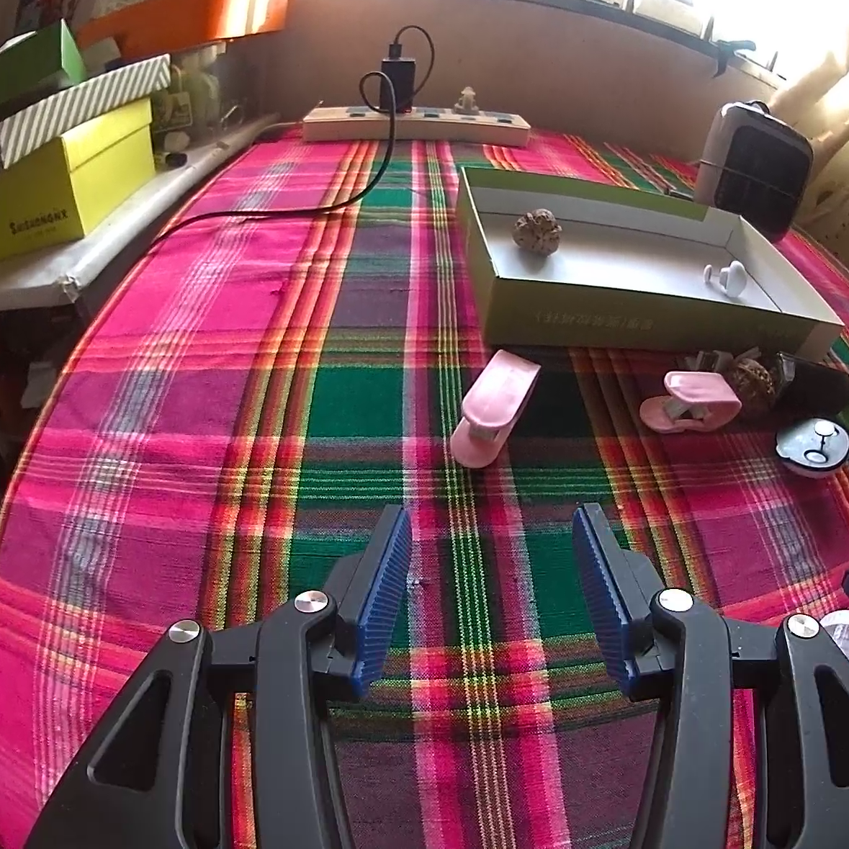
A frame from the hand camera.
### To bring the white knob to the pink clip, is the motion to the right or to the left in the image?
(A) right (B) left
(B) left

### What displacement of the green open box at <635, 328>, in camera-frame left/right, up/down and forward/back, would make it coincide with the walnut at <538, 232>?
(A) 4 centimetres to the left, 6 centimetres down and 4 centimetres forward (B) 4 centimetres to the right, 6 centimetres down and 4 centimetres forward (C) 4 centimetres to the left, 6 centimetres up and 4 centimetres forward (D) 4 centimetres to the right, 6 centimetres up and 4 centimetres forward
(C) 4 centimetres to the left, 6 centimetres up and 4 centimetres forward

### Is the walnut skinnier than 1.4 centimetres?
(A) No (B) Yes
(A) No

